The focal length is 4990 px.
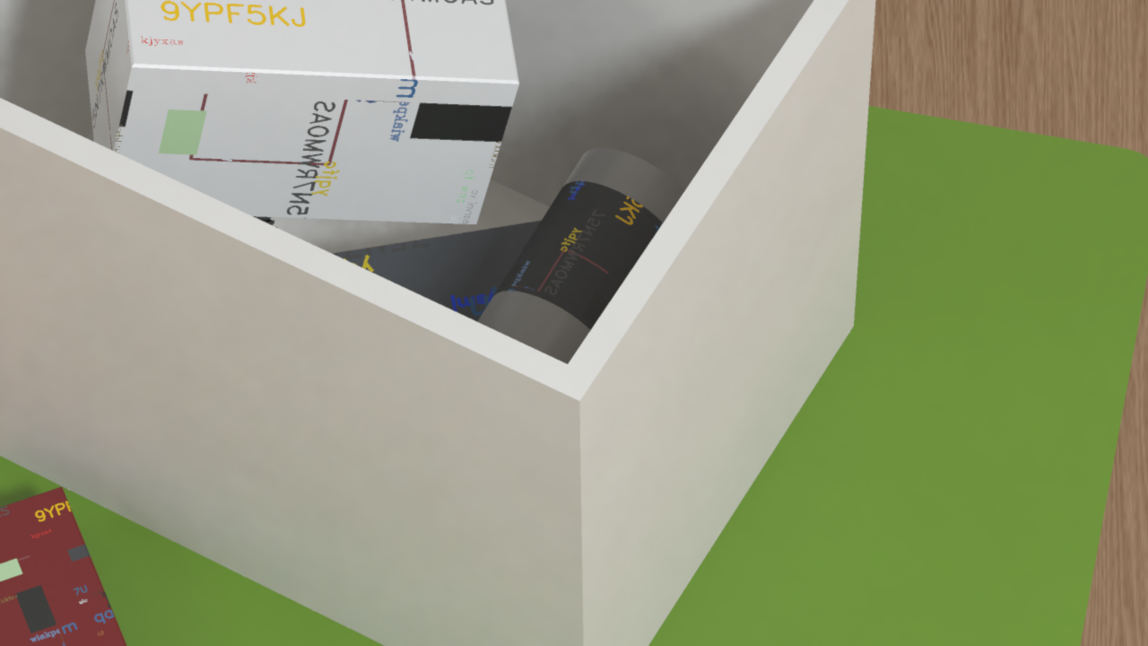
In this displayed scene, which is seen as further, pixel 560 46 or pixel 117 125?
pixel 560 46

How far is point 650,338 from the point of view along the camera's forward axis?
159.2 cm

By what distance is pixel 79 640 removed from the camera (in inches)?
67.83

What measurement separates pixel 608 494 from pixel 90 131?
34.1 centimetres

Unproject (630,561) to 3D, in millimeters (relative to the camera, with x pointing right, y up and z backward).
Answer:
(19, -80, -1685)

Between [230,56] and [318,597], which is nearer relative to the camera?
[230,56]

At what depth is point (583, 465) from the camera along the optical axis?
1583 mm

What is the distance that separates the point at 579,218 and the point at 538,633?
0.142 m

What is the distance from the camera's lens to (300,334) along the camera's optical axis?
1611mm

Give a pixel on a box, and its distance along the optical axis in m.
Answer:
[309,101], 1.658 m

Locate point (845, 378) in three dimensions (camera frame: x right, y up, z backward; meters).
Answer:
(0.099, -0.020, -1.816)

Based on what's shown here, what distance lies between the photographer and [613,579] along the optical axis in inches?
65.94

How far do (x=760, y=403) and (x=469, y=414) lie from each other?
18.7 centimetres

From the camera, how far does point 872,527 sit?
178.0cm

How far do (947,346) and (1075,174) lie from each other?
9.2cm

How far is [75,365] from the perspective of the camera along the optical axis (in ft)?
5.620

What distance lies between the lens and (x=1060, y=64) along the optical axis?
302.4cm
